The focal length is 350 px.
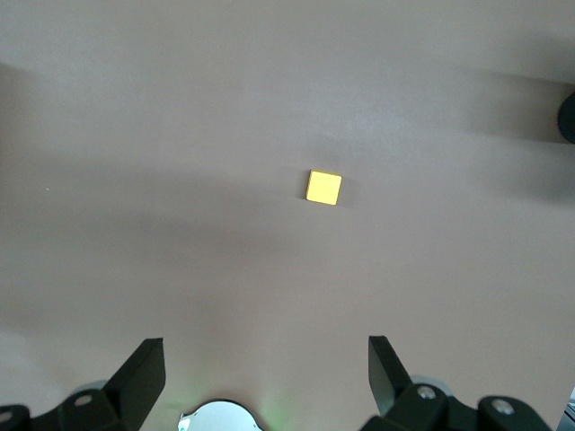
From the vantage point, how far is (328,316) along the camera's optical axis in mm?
676

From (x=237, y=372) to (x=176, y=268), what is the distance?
0.249 metres

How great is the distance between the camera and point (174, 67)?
590 millimetres

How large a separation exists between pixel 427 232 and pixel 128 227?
55.6cm

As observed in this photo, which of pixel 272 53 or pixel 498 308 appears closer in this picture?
pixel 272 53

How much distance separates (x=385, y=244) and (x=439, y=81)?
0.968 feet

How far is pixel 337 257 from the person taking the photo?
0.650 meters

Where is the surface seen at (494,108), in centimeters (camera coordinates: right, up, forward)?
(34.6, 18.4, 58.3)

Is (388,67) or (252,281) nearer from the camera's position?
(388,67)

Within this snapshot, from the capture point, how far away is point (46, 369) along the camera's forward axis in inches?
28.67

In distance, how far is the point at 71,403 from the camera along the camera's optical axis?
0.102 meters

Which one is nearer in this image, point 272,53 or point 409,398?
point 409,398

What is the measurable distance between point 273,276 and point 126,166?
0.337 metres

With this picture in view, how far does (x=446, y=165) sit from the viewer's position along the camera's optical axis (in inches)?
23.87

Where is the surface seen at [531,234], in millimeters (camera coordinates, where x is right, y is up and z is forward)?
(439, -33, 626)

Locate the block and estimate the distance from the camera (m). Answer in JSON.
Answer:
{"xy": [323, 187], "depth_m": 0.579}

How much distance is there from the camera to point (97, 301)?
0.689m

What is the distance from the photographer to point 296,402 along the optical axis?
721 millimetres
